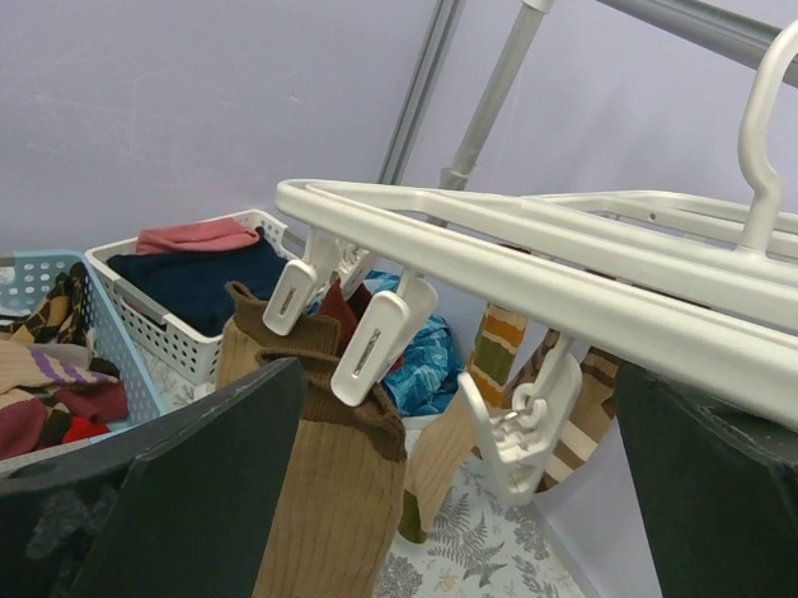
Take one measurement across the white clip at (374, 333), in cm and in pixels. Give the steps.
Real size ≈ 1.7 cm
Opposite edges: (360, 322), (400, 353)
Apparent size = sqrt((400 - 360)^2 + (353 - 322)^2) = 51 px
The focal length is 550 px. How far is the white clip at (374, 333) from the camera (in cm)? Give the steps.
Distance = focal length * real size / apparent size = 550 * 1.7 / 51 = 18.3 cm
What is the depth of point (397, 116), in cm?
90.3
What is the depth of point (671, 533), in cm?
10.9
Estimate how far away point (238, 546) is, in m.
0.107
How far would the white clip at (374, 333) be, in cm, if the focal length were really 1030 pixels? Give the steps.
Distance = focal length * real size / apparent size = 1030 * 1.7 / 51 = 34.3 cm
